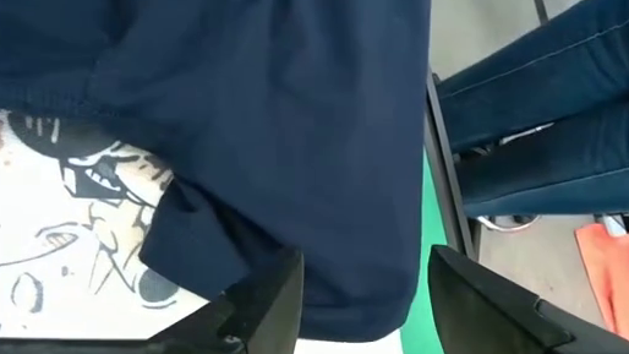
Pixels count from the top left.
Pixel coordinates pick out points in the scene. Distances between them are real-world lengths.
Between the spot at [542, 249] and the spot at [562, 120], the distance is 0.994 meters.
Comparing how far the spot at [156, 134] and the spot at [628, 252] are from the camera, the nearer is the spot at [156, 134].
Seen from the camera, the spot at [562, 120] lies at a depth of 0.721 meters.
The spot at [435, 185] has a depth from the camera of 0.226 meters.
